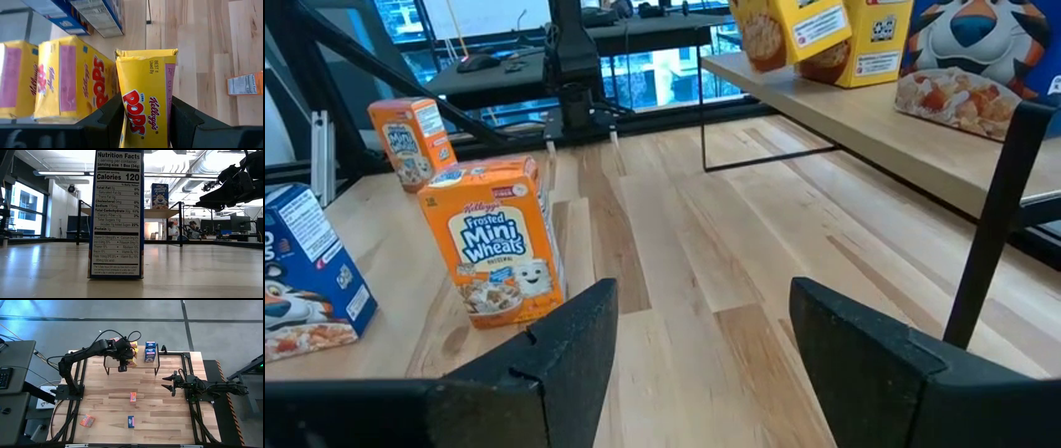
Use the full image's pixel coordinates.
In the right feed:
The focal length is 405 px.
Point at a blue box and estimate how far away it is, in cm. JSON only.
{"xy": [301, 281], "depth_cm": 28.2}
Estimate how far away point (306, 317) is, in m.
0.295
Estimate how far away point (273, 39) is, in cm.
54.6
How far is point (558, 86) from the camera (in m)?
0.662
